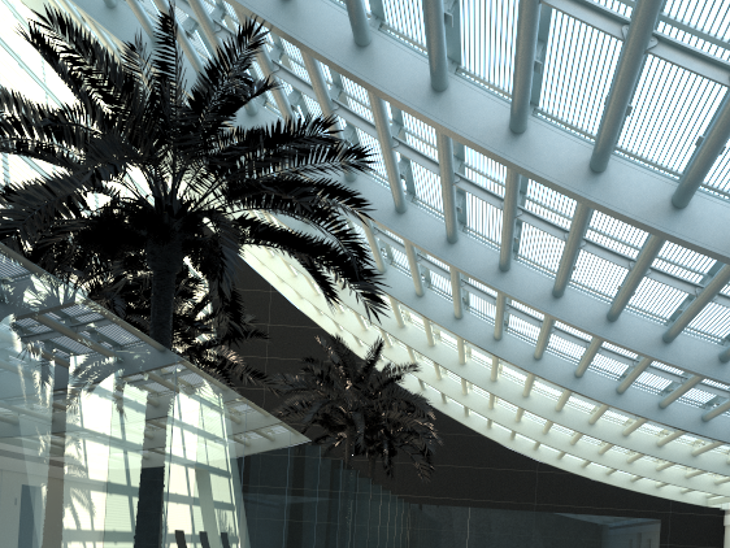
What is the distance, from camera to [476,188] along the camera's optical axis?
15920 mm

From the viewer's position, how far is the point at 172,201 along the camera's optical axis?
13.2 metres

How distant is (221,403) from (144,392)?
8.17 ft

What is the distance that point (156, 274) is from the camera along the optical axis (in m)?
13.3

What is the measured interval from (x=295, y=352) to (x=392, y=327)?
13618 millimetres

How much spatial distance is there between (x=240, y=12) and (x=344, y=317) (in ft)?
75.4

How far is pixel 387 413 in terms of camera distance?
104 feet

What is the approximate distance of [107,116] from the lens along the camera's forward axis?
12.1 m

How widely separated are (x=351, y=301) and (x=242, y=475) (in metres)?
19.2

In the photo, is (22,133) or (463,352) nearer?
(22,133)

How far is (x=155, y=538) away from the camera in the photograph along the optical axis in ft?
29.5

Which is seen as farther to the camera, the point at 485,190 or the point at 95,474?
the point at 485,190

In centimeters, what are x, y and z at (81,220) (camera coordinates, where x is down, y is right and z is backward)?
(-53, -310, -1324)

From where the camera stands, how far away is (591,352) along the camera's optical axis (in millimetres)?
21147

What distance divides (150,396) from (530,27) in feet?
14.9

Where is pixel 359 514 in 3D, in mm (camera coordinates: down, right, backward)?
(5031, -166, -23770)

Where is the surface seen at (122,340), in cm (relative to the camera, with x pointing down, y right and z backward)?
(48, -169, -822)

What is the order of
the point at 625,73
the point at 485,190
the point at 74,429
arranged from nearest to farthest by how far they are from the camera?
1. the point at 74,429
2. the point at 625,73
3. the point at 485,190

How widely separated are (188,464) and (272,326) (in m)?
34.4

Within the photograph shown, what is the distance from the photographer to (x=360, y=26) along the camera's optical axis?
12.7 m

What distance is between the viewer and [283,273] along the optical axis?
1494 inches

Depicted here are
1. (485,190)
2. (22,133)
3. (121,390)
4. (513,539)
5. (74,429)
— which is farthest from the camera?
(513,539)

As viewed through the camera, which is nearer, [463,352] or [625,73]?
[625,73]
